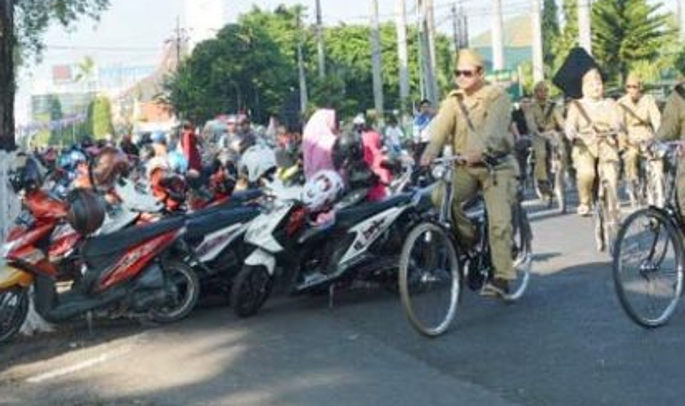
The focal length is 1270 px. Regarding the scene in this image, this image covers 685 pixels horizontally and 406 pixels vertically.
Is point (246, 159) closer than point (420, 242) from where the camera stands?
No

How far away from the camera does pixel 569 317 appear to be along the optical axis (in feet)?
28.1

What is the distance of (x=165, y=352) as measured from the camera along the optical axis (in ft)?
27.9

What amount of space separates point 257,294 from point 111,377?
216 cm

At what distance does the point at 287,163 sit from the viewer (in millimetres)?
14399

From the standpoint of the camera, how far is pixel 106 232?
9732 mm

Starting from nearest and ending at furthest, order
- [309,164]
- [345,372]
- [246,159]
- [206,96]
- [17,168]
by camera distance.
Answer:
[345,372] < [309,164] < [246,159] < [17,168] < [206,96]

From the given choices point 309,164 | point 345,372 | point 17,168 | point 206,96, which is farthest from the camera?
point 206,96

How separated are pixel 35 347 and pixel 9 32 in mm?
3169

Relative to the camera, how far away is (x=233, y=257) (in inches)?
399

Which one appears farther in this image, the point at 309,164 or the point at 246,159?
the point at 246,159

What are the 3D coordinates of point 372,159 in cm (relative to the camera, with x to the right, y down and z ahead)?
(32, -46, 1352)

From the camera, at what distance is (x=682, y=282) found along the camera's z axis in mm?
8188

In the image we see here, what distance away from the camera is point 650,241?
26.2 feet

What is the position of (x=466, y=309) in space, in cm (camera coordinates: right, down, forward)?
(91, 78, 927)

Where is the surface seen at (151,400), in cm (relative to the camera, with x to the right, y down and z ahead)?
(-104, 107, 692)

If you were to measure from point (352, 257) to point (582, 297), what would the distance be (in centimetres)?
174

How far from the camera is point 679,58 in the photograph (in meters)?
44.3

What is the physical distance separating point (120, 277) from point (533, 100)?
32.6ft

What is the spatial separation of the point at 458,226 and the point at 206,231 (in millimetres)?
2259

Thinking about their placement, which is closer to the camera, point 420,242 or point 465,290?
point 420,242

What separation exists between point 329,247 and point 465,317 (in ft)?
4.47

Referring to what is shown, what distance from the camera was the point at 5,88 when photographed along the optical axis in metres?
10.7
